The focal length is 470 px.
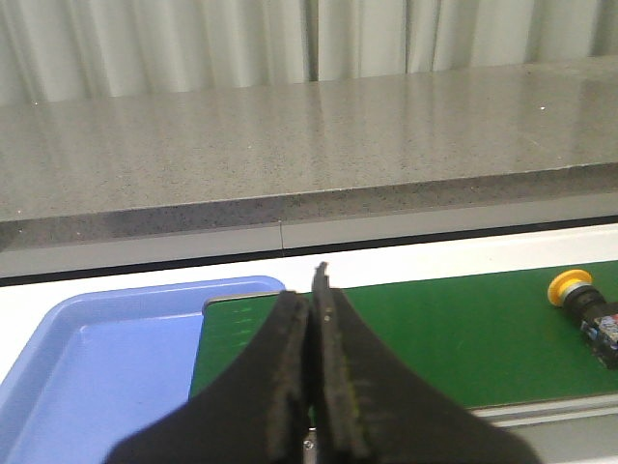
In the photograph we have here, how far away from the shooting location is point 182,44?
1167 mm

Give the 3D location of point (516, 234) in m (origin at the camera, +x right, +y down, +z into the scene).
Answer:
(0.282, 0.033, 0.652)

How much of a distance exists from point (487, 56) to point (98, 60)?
97.2cm

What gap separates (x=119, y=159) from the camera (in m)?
0.759

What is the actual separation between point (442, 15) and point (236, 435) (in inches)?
49.62

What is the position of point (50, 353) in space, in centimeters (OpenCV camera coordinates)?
(-26.5, 14.6, 48.9)

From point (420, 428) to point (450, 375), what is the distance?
32.2 cm

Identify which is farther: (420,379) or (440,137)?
(440,137)

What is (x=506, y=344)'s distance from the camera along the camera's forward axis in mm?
379

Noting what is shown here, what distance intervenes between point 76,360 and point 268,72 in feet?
2.914

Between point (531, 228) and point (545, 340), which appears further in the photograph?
point (531, 228)

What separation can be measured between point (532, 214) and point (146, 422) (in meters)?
0.534

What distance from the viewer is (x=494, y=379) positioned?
1.152ft

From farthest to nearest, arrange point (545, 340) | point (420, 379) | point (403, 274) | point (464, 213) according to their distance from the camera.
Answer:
point (464, 213) → point (403, 274) → point (545, 340) → point (420, 379)

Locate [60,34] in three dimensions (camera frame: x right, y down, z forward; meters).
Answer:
(-0.570, -0.402, 1.091)

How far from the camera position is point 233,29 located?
1155mm

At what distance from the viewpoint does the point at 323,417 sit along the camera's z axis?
88 mm

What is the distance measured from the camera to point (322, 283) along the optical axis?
120mm

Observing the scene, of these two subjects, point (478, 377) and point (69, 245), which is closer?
point (478, 377)

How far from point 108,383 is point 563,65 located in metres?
1.117

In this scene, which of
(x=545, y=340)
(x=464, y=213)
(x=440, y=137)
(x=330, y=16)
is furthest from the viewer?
(x=330, y=16)

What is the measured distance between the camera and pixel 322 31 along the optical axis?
1.172m

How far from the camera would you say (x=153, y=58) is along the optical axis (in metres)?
1.176
